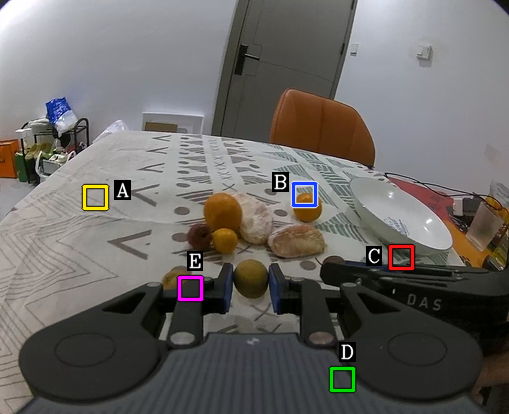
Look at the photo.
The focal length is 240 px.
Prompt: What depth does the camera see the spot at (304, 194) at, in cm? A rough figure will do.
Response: 30 centimetres

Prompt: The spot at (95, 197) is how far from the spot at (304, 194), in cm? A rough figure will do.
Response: 27 centimetres

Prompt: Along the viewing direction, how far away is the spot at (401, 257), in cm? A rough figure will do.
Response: 28 centimetres

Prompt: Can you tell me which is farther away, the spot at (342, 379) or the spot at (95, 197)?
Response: the spot at (95, 197)

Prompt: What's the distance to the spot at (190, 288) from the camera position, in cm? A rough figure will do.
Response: 9 centimetres

